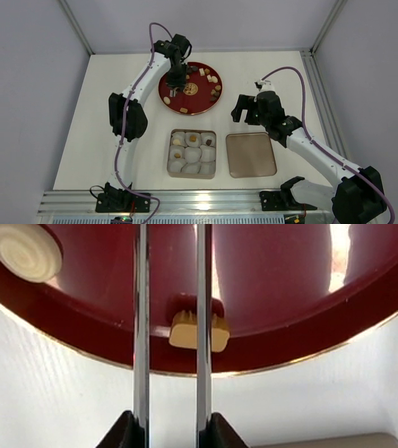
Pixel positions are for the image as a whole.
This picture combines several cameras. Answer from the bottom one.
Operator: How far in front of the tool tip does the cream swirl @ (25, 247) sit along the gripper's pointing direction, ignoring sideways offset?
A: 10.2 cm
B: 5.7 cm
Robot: A
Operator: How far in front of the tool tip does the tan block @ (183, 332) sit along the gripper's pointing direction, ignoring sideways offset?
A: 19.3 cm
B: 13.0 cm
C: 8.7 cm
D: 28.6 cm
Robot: C
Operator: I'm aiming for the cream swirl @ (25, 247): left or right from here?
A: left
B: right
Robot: A
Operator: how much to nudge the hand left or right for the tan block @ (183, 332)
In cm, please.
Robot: Right: 0.5 cm
